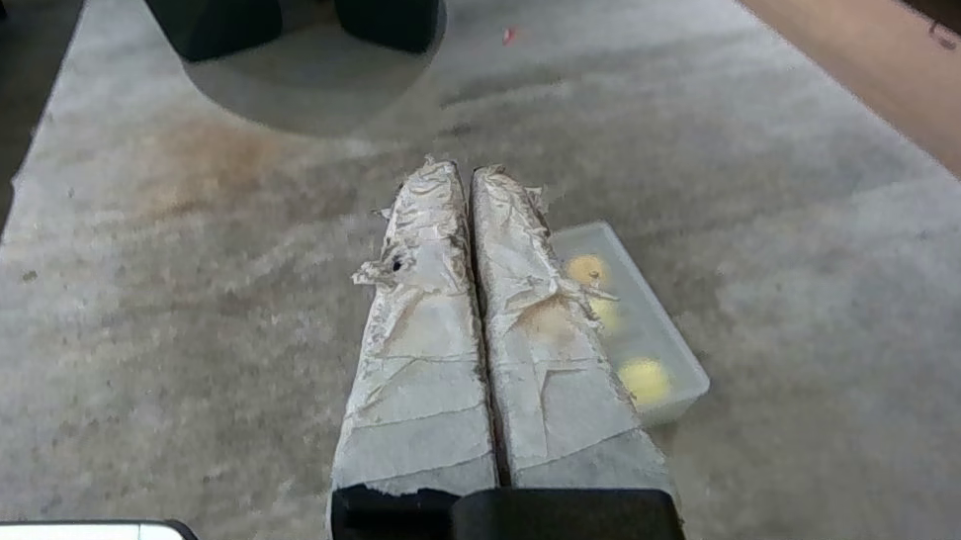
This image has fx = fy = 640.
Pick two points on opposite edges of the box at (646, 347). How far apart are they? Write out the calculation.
True size ≈ 27.5 cm
Edge pixels: (580, 225), (683, 413)
Size in pixels = √((683 − 580)² + (413 − 225)²) = 214 px
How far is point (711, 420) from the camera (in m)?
0.751
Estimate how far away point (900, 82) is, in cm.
119.1
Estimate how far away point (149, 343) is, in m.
0.899
